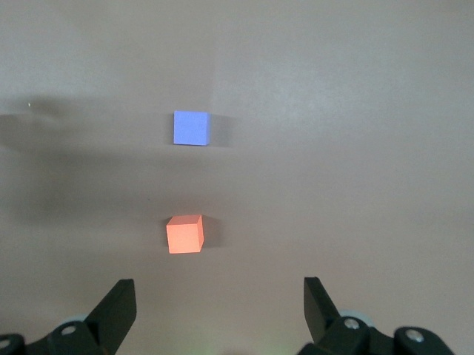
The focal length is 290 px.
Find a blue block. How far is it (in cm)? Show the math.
Pixel: (191, 125)
Opposite edges: (174, 127), (210, 128)
Apparent size = √((210 − 174)² + (128 − 127)²) = 36 px
True size ≈ 6.5 cm
Depth = focal length × true size ÷ apparent size = 290 × 6.5 ÷ 36 = 52.4 cm
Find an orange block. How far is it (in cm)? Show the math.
Pixel: (185, 232)
Opposite edges: (184, 216), (186, 252)
Apparent size = √((186 − 184)² + (252 − 216)²) = 36 px
True size ≈ 7.4 cm
Depth = focal length × true size ÷ apparent size = 290 × 7.4 ÷ 36 = 59.6 cm
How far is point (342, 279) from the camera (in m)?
0.64
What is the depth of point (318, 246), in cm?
63.0
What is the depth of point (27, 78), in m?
0.57
